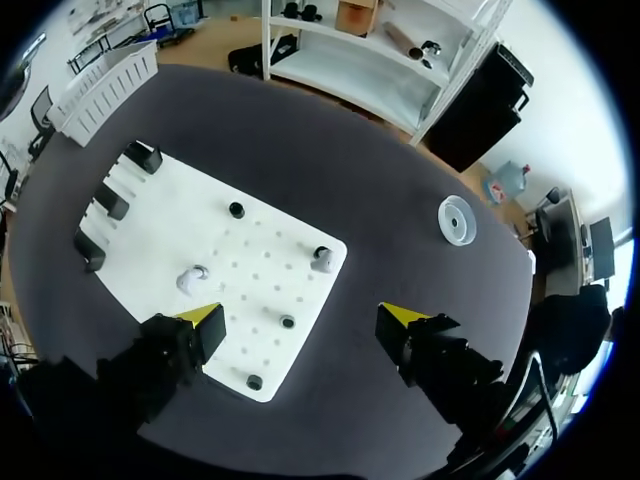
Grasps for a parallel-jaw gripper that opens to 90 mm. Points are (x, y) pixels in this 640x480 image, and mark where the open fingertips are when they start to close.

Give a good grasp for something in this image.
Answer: [[181, 271], [214, 286]]

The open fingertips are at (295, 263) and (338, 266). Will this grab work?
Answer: Yes

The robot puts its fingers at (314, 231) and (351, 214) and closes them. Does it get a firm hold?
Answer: No

